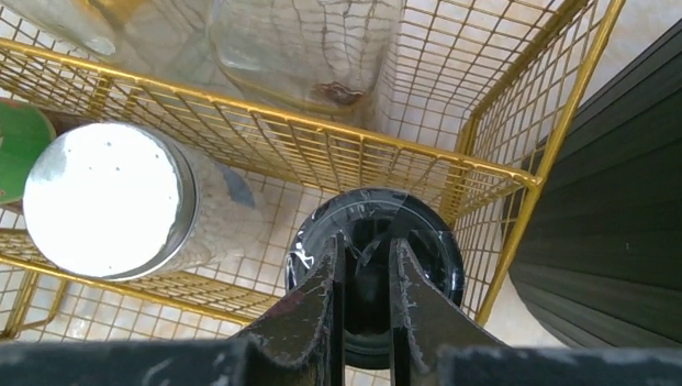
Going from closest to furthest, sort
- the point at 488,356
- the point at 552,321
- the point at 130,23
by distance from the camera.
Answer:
1. the point at 488,356
2. the point at 130,23
3. the point at 552,321

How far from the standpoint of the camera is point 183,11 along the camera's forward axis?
0.167 metres

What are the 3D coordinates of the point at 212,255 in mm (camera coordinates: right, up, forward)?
(-59, -29, 228)

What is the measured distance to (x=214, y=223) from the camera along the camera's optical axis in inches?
8.13

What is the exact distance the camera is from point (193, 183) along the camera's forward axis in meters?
0.186

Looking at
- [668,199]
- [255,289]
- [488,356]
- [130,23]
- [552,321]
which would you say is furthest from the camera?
[255,289]

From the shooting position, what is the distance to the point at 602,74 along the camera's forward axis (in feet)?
1.176

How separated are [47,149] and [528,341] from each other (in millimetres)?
317

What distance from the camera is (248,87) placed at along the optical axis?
0.530 feet

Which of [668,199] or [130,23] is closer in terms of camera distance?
[668,199]

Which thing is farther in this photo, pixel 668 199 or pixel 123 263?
pixel 123 263

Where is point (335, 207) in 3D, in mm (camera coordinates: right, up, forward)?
(-1, -5, 160)

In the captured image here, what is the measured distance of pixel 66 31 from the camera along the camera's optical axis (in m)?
0.154

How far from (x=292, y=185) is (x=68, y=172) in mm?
191

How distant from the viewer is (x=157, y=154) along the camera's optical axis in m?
0.176

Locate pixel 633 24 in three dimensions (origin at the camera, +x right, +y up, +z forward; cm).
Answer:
(23.7, 13.7, 36.0)

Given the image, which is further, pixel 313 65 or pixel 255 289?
pixel 255 289

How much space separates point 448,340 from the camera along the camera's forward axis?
75mm

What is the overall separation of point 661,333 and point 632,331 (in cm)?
2.3

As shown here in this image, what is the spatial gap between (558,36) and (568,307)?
129mm

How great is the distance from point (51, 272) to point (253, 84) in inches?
4.70

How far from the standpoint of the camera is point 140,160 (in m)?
0.175

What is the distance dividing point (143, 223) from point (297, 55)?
0.269 ft
